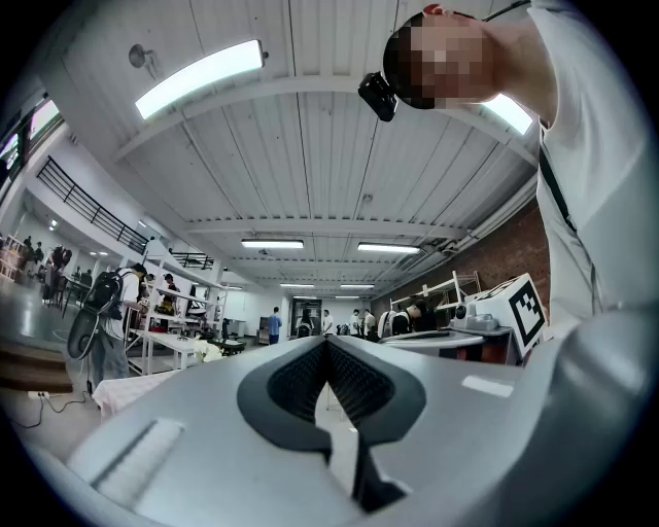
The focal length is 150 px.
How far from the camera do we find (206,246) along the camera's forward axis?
326.8 cm

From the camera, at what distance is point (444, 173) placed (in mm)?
1600

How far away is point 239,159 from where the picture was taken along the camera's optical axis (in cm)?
151.0

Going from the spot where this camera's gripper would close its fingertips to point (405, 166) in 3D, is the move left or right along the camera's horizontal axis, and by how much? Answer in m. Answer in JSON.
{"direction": "right", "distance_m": 0.945}

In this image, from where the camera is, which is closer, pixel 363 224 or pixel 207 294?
pixel 363 224

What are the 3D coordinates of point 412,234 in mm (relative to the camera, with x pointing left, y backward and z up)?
(-1568, -2622, 495)

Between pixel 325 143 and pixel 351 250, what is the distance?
2.634 m

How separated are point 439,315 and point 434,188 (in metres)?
3.149

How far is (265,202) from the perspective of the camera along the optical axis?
2.238m

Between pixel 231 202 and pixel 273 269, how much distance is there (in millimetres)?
2731

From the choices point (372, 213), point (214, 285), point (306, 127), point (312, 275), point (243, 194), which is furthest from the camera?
point (312, 275)

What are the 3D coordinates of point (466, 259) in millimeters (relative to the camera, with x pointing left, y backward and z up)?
(-3008, -2680, 26)

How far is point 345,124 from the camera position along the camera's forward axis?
1.208 m

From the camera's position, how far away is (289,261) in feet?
14.449

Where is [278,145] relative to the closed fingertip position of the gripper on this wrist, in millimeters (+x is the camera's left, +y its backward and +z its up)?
(526, -1301, 1298)

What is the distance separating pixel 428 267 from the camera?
4.146m

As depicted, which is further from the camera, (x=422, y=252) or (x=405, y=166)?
(x=422, y=252)

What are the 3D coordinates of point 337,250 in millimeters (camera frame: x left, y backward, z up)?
(-257, -3801, 259)

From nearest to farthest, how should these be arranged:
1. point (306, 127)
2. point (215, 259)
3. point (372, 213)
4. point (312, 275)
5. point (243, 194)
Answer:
point (306, 127)
point (243, 194)
point (372, 213)
point (215, 259)
point (312, 275)

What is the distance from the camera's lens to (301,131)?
1.278m

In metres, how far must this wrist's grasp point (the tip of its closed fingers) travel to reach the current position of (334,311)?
5.522

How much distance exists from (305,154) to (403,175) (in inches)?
48.78

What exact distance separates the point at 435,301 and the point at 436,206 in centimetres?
250.9

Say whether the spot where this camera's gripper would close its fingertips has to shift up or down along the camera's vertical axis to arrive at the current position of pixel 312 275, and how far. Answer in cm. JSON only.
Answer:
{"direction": "down", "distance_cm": 40.2}

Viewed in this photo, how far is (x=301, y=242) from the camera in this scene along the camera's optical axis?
8.848ft

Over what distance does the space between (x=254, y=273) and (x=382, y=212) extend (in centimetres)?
410.9

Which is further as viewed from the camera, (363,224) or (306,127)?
(363,224)
